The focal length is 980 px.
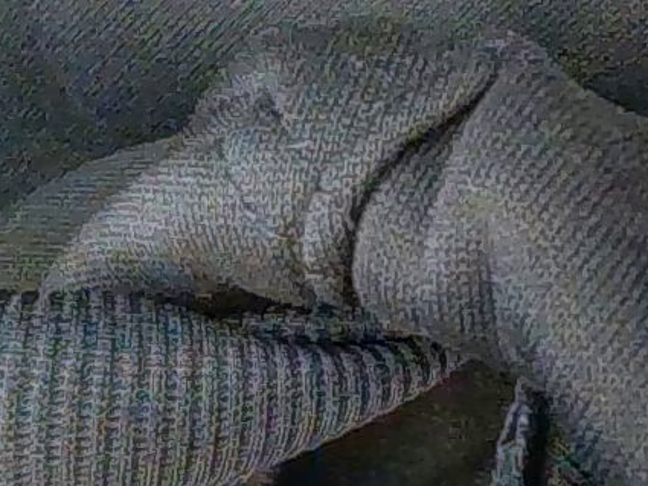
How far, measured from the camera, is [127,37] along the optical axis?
0.436 feet

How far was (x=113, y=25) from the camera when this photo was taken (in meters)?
0.13

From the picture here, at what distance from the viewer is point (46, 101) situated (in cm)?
14.0

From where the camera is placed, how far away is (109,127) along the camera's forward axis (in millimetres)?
139

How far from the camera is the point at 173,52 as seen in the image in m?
0.13
